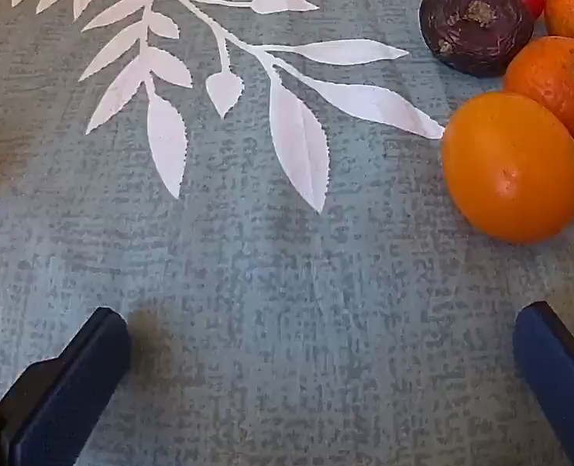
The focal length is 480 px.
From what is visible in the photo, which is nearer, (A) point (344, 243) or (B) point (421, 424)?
(B) point (421, 424)

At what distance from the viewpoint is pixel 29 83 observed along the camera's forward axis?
17.2 centimetres

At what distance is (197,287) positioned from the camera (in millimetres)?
122

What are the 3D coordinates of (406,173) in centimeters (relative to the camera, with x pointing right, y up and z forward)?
(3.5, 1.7, 13.7)

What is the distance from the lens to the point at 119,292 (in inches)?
4.83

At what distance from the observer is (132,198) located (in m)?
0.139

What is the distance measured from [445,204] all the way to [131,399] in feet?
0.326

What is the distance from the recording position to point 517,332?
0.103m

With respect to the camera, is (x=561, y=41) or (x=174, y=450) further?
(x=561, y=41)

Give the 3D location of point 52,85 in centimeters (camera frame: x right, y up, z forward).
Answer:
(-9.6, 5.7, 17.0)

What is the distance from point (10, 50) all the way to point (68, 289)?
13.4 cm

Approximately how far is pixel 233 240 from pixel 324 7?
113 millimetres

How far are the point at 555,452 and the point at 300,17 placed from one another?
0.577 feet

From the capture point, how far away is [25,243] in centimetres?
13.2

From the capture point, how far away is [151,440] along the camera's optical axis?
0.336 ft

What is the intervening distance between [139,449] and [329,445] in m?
0.044

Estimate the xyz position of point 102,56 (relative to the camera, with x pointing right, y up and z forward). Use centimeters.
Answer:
(-7.7, 7.0, 17.7)

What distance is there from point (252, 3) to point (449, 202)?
12.2 cm

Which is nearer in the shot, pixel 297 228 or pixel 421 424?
pixel 421 424

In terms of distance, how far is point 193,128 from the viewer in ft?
0.501

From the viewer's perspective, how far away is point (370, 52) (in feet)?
0.545
